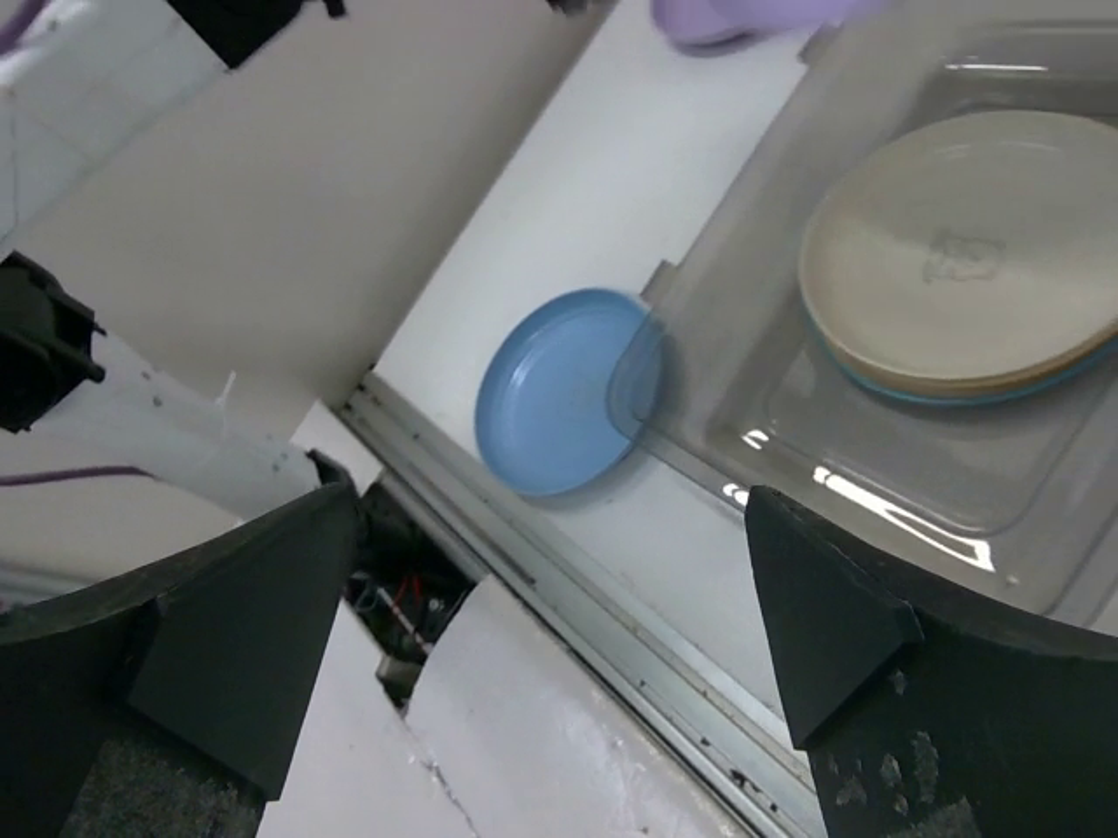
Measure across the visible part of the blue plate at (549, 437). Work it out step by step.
Actual span ≈ 19.1 cm
Opposite edges: (547, 494), (567, 294)
Span in the image = sqrt((567 - 547)^2 + (494 - 294)^2) = 201 px
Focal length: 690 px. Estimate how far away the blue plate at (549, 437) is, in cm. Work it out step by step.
Depth = focal length * actual span / span in the image = 690 * 19.1 / 201 = 65.6 cm
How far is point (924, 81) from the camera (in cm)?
53.5
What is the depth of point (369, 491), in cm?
73.2
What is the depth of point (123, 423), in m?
0.422
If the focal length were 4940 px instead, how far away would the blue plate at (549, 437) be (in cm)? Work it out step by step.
Depth = focal length * actual span / span in the image = 4940 * 19.1 / 201 = 469.4 cm
